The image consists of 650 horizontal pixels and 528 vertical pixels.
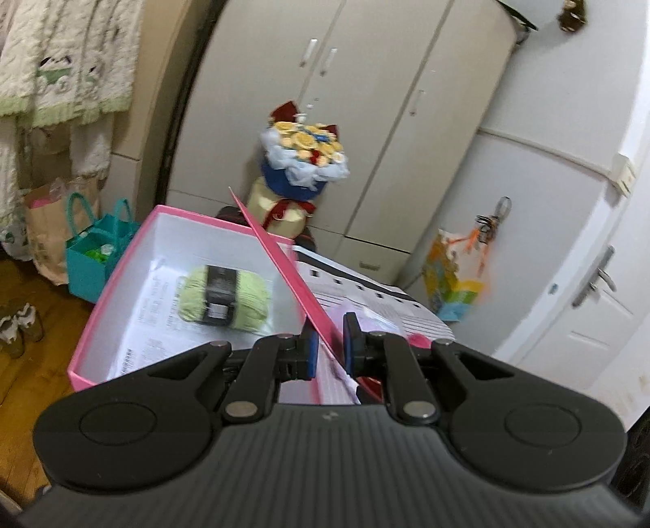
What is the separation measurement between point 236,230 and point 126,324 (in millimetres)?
200

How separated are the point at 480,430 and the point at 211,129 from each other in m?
1.05

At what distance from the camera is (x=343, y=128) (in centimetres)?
99.3

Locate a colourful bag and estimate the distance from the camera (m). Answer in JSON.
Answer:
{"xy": [454, 284], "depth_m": 0.860}

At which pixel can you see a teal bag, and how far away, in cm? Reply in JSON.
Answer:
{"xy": [97, 252], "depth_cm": 81.9}

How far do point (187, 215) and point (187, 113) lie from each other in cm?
67.3

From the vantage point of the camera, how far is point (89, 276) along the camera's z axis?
72.8 centimetres

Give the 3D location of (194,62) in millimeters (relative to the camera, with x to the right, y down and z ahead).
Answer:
(-501, -707, 896)

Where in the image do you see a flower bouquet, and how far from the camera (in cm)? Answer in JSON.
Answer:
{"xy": [302, 162], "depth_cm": 75.3}

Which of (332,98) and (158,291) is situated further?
(332,98)

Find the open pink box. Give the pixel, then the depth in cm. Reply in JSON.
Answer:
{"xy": [121, 267], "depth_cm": 25.6}

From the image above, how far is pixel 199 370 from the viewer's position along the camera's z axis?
73mm

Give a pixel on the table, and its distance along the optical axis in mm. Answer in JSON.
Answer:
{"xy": [365, 293], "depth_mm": 638}

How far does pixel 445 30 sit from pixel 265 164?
32.75 inches

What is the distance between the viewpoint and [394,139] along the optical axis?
3.429 feet

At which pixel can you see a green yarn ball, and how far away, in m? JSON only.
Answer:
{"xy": [223, 298], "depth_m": 0.342}

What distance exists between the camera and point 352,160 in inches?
41.83

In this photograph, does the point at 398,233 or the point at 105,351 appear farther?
the point at 398,233

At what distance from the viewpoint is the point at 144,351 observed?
297 millimetres

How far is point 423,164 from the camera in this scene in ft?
3.68

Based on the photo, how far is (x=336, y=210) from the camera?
3.804 ft

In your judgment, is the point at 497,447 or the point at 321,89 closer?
the point at 497,447

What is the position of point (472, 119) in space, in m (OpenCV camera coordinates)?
(0.583, -0.533, 1.047)
